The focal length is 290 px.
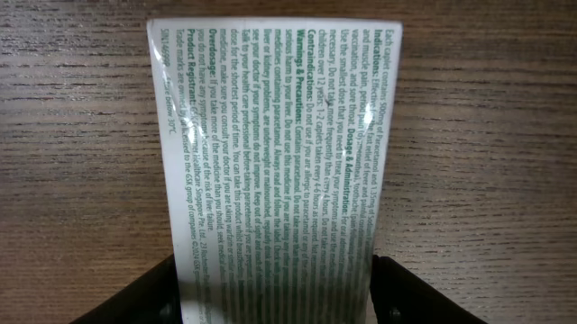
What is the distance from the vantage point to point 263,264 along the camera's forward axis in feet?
0.246

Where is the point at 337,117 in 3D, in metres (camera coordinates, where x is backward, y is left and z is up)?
(-0.065, -0.012, 0.010)

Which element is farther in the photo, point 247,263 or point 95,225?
point 95,225

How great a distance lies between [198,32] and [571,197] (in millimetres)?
128

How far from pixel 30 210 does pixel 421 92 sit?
0.135 metres

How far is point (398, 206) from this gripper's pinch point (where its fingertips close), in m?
0.044

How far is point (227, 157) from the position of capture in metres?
0.067

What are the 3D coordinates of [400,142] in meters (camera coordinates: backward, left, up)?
(-0.094, -0.037, 0.006)

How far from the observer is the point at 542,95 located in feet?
0.294

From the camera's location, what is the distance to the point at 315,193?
7.0 cm

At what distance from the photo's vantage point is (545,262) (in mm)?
107

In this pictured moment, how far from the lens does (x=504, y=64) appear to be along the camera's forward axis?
0.087 metres

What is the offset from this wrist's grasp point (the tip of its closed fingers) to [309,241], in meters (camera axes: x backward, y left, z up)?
(0.021, -0.006, 0.014)

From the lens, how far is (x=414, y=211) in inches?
3.97

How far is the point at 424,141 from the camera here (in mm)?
94

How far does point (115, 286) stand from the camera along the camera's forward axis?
0.354 ft

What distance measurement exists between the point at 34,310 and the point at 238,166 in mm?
110

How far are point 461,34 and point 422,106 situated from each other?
0.89 inches

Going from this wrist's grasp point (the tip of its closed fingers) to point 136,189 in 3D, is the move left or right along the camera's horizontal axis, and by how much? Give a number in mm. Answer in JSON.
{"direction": "left", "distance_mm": 50}

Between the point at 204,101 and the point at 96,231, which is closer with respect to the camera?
the point at 204,101

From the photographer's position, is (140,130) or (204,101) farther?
(140,130)

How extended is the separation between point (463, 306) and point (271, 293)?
3.29 inches

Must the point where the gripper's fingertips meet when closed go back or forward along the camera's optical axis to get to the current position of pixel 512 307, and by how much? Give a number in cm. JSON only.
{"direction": "forward", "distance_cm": 1.8}

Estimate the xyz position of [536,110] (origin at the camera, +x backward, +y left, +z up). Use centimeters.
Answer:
(-9.1, -7.9, 1.6)
